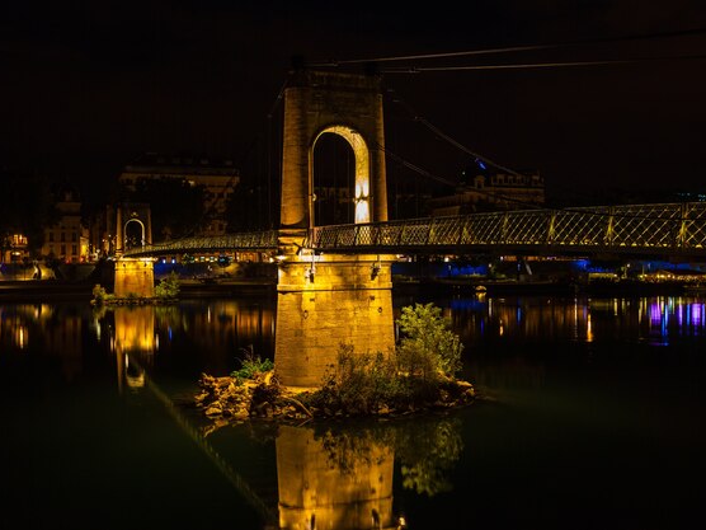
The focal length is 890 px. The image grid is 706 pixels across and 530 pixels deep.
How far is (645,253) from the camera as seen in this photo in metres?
17.0

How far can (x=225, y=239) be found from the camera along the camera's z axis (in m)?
51.2

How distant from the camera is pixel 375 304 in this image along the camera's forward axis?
26.5m

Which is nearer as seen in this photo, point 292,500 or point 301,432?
point 292,500

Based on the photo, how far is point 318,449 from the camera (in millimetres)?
21947

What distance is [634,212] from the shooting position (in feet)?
59.1

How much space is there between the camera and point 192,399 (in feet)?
94.0

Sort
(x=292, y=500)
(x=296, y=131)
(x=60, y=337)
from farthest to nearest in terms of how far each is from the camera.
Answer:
1. (x=60, y=337)
2. (x=296, y=131)
3. (x=292, y=500)

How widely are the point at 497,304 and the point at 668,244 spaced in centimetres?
6158

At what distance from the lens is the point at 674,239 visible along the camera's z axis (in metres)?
17.2

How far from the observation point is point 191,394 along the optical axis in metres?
30.0

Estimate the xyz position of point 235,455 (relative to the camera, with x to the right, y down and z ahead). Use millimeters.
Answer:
(-2866, 4647, 21648)

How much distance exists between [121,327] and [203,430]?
33.4 metres

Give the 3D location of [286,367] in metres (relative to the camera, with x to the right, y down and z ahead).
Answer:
(-1.95, 3.01, 26.00)

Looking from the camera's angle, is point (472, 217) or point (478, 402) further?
point (478, 402)

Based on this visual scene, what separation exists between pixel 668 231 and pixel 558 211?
2.50m

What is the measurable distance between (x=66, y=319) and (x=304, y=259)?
39083 mm

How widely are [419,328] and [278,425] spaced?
5.90 m

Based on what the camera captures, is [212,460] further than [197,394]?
No

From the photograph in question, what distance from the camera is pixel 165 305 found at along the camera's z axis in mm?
73993

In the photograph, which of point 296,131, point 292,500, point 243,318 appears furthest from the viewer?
point 243,318

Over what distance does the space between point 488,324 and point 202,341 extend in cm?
2018

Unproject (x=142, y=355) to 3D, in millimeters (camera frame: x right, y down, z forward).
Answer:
(-10071, 4320, 42478)
